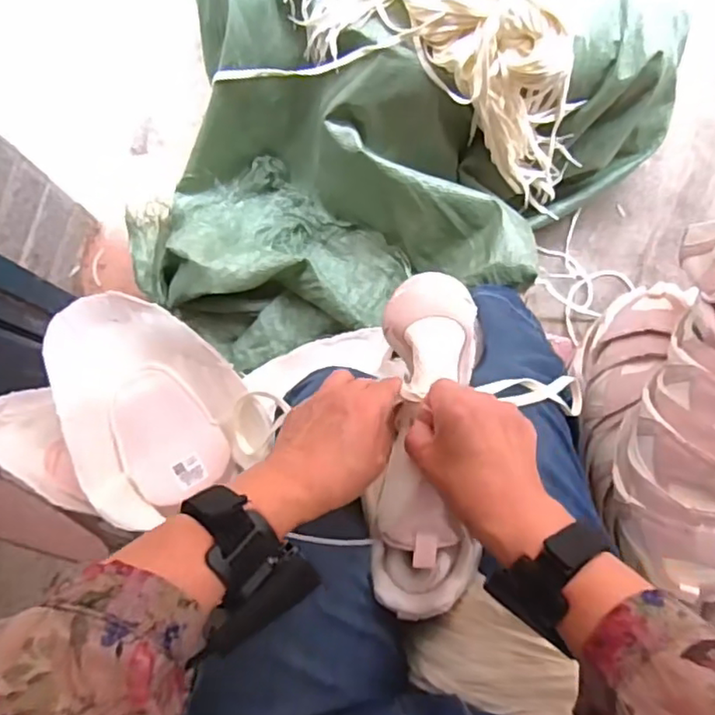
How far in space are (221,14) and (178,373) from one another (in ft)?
1.76

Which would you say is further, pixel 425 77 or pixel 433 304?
pixel 425 77

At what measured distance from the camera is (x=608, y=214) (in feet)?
3.22

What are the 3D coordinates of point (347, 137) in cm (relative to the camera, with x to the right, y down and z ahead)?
(-1.1, -28.8, 80.7)

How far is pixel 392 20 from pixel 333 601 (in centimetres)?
66.1

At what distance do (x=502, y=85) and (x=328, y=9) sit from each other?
0.24 meters

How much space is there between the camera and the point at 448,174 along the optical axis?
85.9 centimetres

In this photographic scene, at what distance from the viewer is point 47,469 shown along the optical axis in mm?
568

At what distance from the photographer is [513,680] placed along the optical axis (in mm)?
400

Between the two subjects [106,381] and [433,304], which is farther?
[106,381]

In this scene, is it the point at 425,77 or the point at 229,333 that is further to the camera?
the point at 229,333

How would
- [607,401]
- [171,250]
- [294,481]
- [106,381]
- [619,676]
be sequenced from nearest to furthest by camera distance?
[619,676]
[294,481]
[106,381]
[607,401]
[171,250]

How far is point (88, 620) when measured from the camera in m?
0.28

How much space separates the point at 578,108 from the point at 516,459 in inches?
23.42

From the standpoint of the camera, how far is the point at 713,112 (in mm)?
1039

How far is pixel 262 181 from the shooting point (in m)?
0.96

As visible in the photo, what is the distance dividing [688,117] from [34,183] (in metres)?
1.06

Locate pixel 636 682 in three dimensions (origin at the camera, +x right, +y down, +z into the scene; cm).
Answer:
(13.2, 15.3, 27.5)

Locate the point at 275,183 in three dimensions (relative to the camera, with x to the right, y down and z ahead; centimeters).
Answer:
(-12.3, -26.9, 95.8)

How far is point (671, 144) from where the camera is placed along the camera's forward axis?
1033 mm

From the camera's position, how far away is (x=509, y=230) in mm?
787

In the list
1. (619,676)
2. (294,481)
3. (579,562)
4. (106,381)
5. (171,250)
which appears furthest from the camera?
(171,250)

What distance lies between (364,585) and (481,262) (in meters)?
0.48
